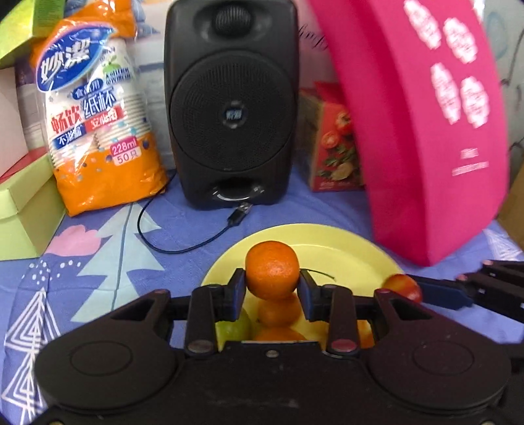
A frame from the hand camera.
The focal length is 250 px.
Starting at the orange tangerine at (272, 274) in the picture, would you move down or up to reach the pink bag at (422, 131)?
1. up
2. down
1
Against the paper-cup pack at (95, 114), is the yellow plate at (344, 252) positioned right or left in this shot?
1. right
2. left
1
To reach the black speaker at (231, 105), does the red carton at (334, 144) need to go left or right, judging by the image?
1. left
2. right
1
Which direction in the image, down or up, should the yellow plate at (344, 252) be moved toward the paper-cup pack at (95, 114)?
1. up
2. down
1
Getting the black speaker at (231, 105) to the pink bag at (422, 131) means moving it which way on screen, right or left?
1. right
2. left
1
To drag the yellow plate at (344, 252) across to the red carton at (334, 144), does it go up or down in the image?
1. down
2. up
2
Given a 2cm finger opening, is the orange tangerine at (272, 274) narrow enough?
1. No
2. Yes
1
